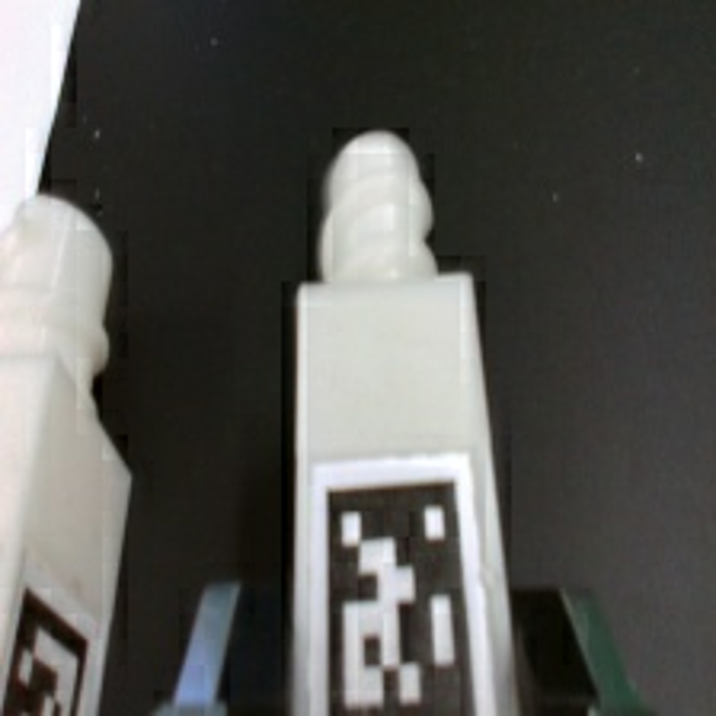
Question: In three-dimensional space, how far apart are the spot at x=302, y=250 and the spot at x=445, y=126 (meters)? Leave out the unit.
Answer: 0.044

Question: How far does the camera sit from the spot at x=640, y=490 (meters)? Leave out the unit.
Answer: 0.106

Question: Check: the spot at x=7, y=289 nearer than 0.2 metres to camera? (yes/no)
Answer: yes

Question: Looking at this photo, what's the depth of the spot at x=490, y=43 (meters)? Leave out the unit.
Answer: 0.147

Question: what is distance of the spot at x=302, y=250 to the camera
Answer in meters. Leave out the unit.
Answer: 0.129

